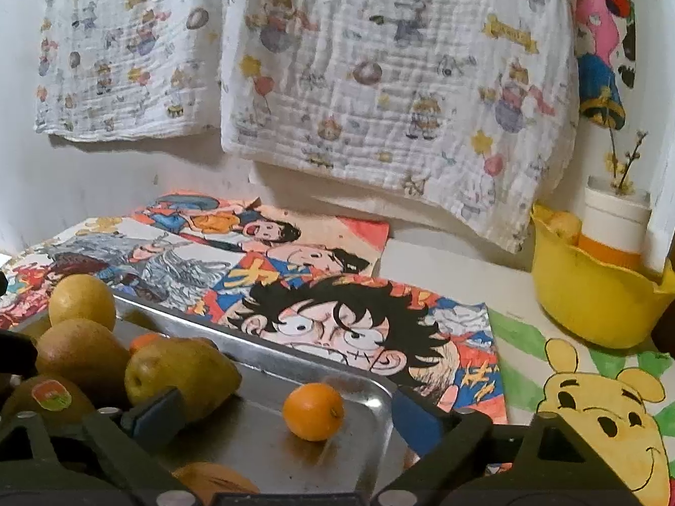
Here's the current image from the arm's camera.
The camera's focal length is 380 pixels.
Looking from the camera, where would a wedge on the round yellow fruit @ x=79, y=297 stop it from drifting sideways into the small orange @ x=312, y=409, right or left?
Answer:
right
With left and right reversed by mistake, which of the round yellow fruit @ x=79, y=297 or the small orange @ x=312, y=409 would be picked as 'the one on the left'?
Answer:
the small orange
